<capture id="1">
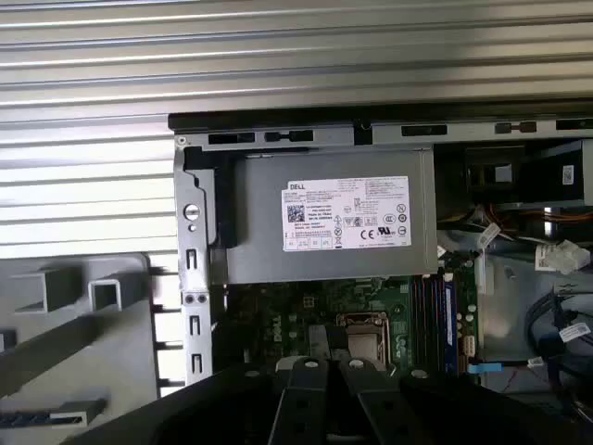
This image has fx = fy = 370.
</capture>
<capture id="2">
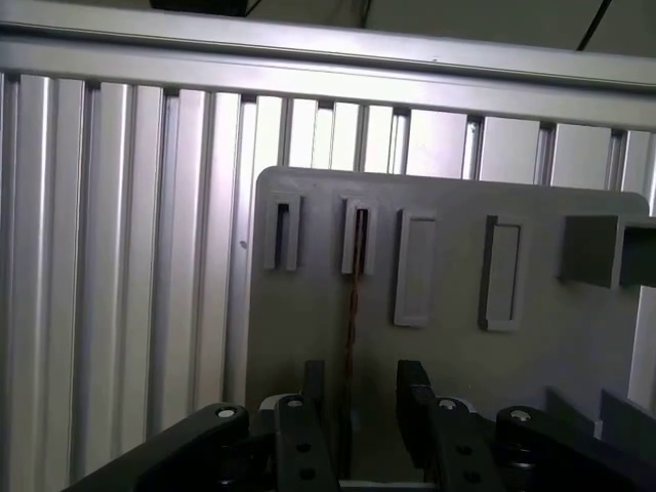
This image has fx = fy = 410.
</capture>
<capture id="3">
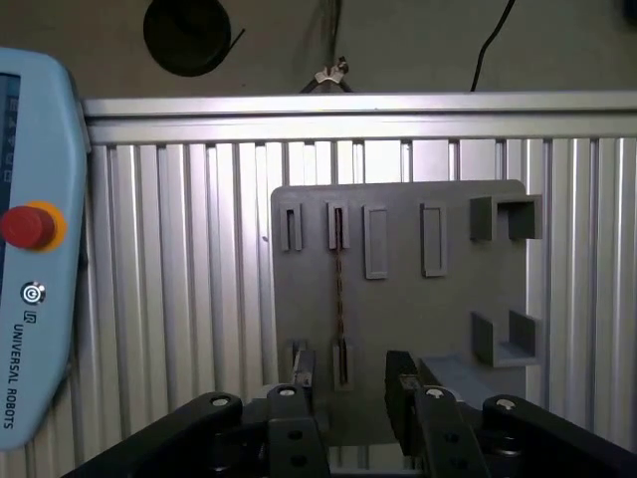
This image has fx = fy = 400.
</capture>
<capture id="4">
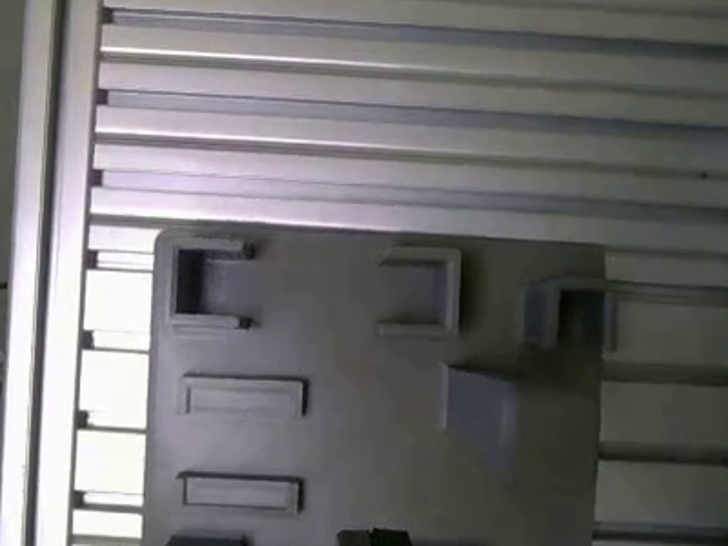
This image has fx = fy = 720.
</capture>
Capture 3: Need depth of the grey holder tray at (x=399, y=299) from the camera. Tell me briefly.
Roughly 0.319 metres.
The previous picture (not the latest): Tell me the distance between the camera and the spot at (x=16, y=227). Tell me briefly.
About 0.263 metres from the camera.
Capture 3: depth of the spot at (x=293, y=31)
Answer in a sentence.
Its depth is about 1.097 metres.
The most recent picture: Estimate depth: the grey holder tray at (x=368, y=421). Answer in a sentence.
It's roughly 0.340 metres from the lens.
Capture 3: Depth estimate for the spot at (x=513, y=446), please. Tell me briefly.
0.105 metres.
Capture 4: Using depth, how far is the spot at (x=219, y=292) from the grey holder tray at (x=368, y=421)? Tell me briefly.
Somewhere around 0.094 metres.
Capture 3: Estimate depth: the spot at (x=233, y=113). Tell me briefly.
Approximately 0.314 metres.
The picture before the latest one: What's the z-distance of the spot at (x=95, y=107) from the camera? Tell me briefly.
Roughly 0.309 metres.
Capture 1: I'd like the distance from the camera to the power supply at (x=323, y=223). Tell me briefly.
Roughly 0.224 metres from the viewpoint.
